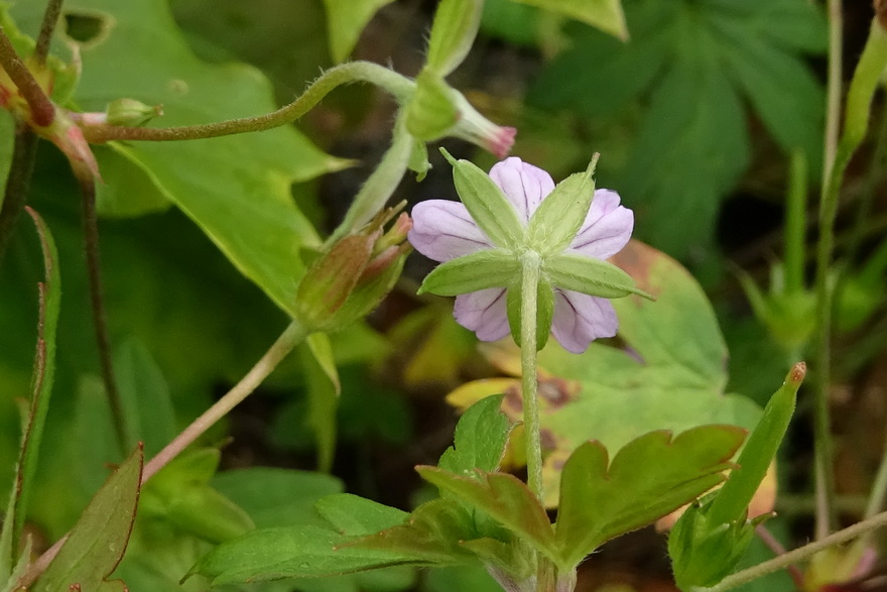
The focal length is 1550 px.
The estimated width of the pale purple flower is 14 millimetres.
